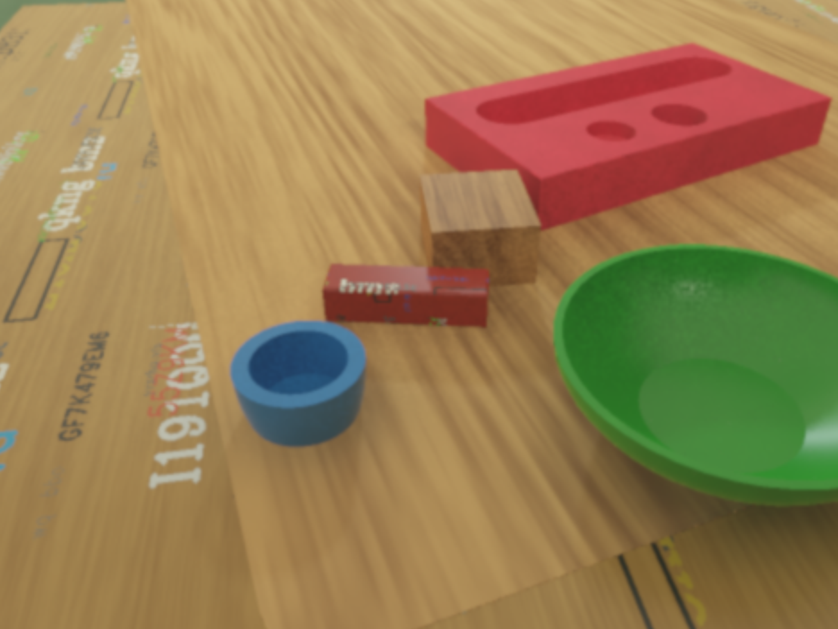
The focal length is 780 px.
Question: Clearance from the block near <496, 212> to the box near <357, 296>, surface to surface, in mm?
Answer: 5 millimeters.

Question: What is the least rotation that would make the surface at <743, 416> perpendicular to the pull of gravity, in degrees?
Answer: 0°.

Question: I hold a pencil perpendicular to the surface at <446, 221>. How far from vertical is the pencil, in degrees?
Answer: 1°.

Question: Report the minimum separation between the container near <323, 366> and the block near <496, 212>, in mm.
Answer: 52 millimeters.

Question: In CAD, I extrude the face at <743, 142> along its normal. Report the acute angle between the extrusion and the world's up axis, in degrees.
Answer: 90°.

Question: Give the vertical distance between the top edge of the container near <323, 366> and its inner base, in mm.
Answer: 16 millimeters.

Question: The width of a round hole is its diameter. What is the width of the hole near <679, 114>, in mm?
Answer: 26 millimeters.

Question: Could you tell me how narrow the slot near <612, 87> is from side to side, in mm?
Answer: 31 millimeters.

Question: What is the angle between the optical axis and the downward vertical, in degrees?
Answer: 53°.

